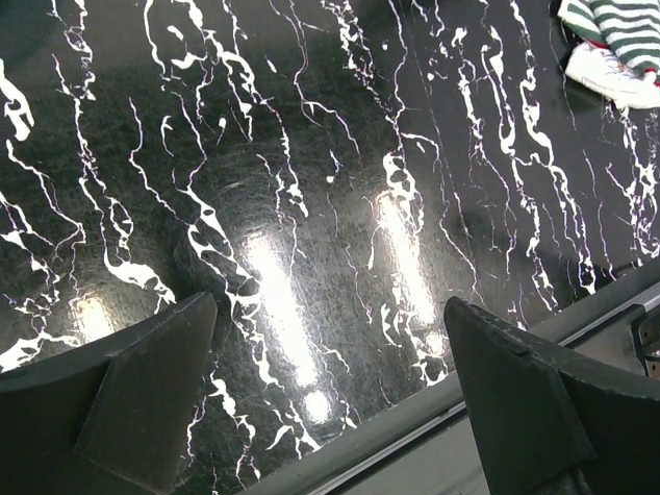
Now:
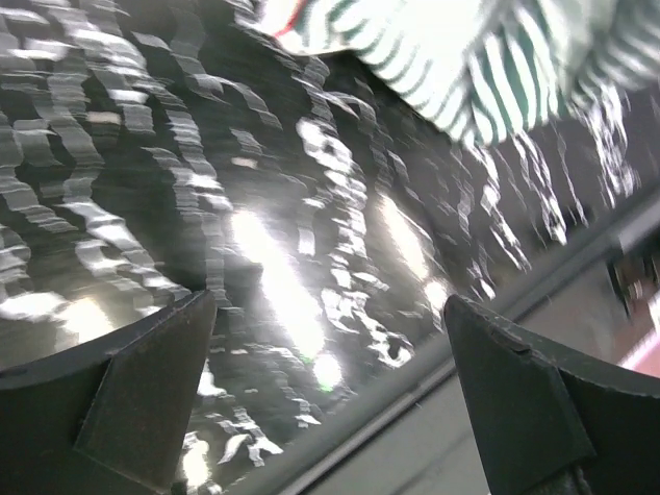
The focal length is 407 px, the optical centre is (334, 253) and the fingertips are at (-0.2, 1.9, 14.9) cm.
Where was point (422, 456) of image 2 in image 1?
[445, 478]
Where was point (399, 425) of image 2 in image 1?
[428, 442]
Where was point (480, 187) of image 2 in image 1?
[523, 231]
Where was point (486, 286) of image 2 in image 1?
[520, 324]
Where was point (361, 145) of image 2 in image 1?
[429, 181]
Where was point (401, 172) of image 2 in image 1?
[458, 209]
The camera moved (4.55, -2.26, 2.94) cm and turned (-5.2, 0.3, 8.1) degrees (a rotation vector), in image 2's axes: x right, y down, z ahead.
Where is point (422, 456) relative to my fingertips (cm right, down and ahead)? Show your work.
In image 1: (445, 478)
Lens distortion: small
Corrected for the turn = (445, 478) rotated by (5.2, -0.3, -8.1) degrees = (465, 415)
Disparity in x = 465 - 422 = 43 px
Pixels from centre = 465 - 334 = 131 px
Depth = (focal length × move right - pixels from centre × move ahead) / disparity = (407 × 4.55 - 131 × 2.94) / 43 = (1851.85 - 385.14) / 43 = 1466.71 / 43 = 34.1 cm
Right of the camera ≈ 7.4 cm
Down from the camera ≈ 17.3 cm
Offset = (right, down, depth) - fingertips = (7.4, 17.3, 34.1) - (-0.2, 1.9, 14.9) = (7.6, 15.4, 19.2) cm
Between the fingers? no
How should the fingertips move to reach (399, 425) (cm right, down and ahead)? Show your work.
In image 1: (428, 442)
Lens distortion: small
Corrected for the turn = (428, 442) rotated by (5.2, -0.3, -8.1) degrees = (445, 385)
Disparity in x = 445 - 399 = 46 px
Pixels from centre = 445 - 334 = 111 px
Depth = (focal length × move right - pixels from centre × move ahead) / disparity = (407 × 4.55 - 111 × 2.94) / 46 = (1851.85 - 326.34) / 46 = 1525.51 / 46 = 33.2 cm
Right of the camera ≈ 5.3 cm
Down from the camera ≈ 14.2 cm
Offset = (right, down, depth) - fingertips = (5.3, 14.2, 33.2) - (-0.2, 1.9, 14.9) = (5.5, 12.3, 18.3) cm
Between the fingers? no
